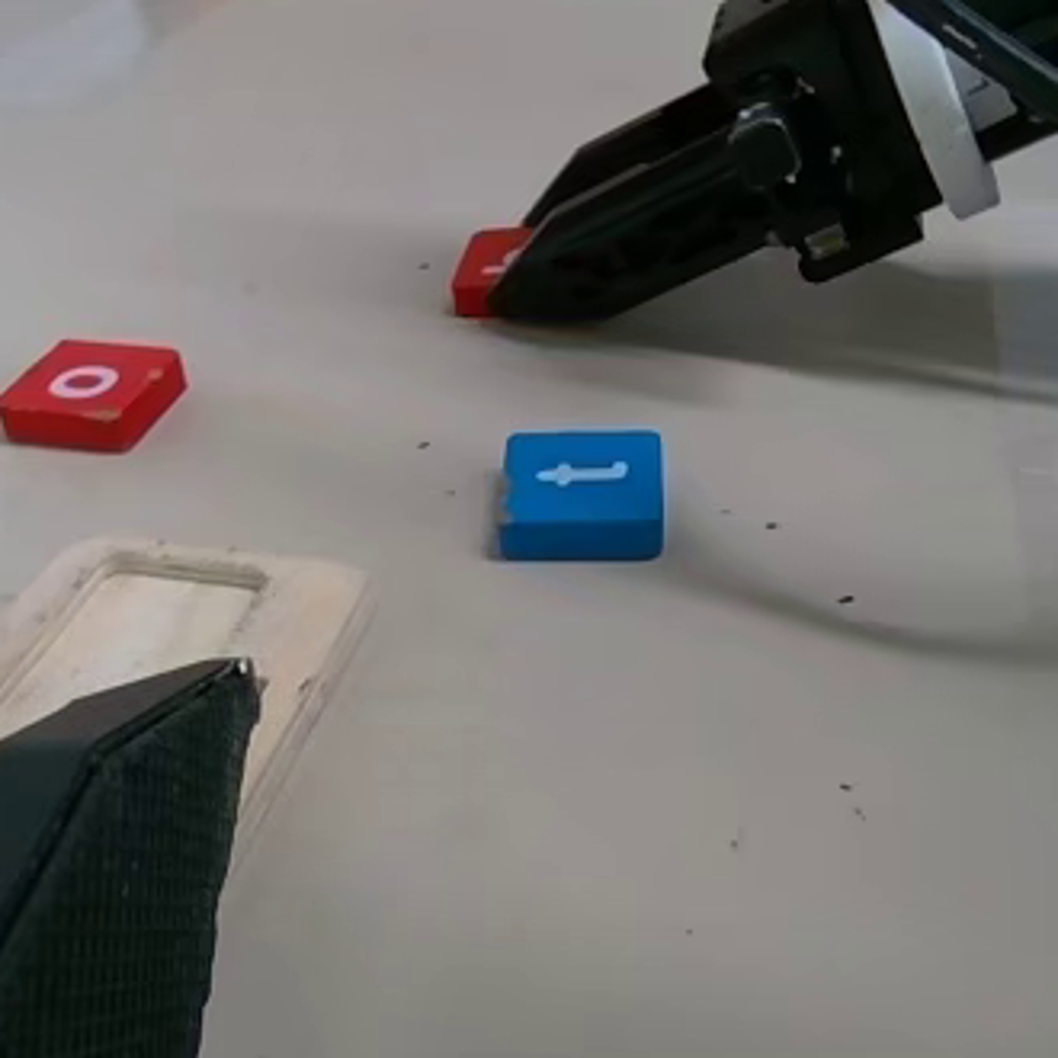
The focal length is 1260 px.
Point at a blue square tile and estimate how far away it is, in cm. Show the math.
Pixel: (588, 501)
Opposite edges: (504, 495), (665, 495)
Span in the image = 665 − 504 = 161 px
Real span ≈ 3.0 cm
Depth = focal length × real span / span in the image = 1260 × 3.0 / 161 = 23.5 cm
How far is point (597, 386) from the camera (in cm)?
28.4
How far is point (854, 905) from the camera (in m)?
0.17
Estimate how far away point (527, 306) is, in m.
0.30
